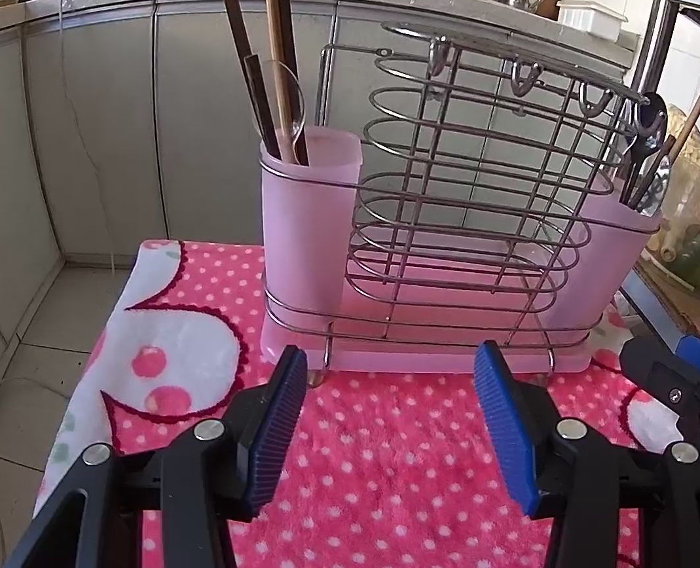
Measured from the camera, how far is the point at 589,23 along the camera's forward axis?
67.8 cm

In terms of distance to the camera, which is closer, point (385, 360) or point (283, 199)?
point (283, 199)

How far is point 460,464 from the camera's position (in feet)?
0.818

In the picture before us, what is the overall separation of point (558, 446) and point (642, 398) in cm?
31.5

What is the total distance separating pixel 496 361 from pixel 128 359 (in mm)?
282

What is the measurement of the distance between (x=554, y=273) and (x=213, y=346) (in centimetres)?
26.9

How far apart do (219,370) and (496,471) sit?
213 millimetres

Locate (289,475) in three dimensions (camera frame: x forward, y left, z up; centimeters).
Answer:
(23.6, 4.1, -12.3)

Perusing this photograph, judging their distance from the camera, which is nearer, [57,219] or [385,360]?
[385,360]

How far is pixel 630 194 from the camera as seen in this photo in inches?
9.55

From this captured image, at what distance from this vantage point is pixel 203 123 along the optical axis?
2.631ft

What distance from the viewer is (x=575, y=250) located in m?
0.246

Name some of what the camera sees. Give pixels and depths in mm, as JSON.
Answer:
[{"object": "tiled floor", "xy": [55, 315], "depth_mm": 872}, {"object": "pink polka-dot towel", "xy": [389, 485], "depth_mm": 238}, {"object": "black spoon", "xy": [645, 138], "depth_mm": 227}]

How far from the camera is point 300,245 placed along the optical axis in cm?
23.5

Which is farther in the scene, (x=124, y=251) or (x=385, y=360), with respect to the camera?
(x=124, y=251)

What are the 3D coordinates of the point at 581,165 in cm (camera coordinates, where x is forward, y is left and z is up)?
(95.2, -64.1, 32.3)

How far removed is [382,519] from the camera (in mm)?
218

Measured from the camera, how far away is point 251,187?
0.920 meters
